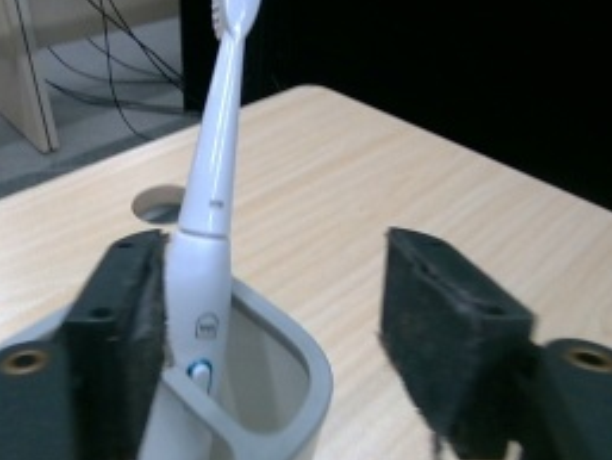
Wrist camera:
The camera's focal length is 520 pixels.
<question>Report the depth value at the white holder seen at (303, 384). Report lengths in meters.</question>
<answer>0.144</answer>
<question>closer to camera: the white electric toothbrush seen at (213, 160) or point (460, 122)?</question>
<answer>white electric toothbrush seen at (213, 160)</answer>
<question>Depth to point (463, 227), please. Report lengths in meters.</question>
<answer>0.383</answer>
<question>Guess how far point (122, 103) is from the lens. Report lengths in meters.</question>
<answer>1.881</answer>
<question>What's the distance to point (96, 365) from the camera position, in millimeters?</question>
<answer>68</answer>
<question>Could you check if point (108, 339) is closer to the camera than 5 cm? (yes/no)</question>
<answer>No</answer>
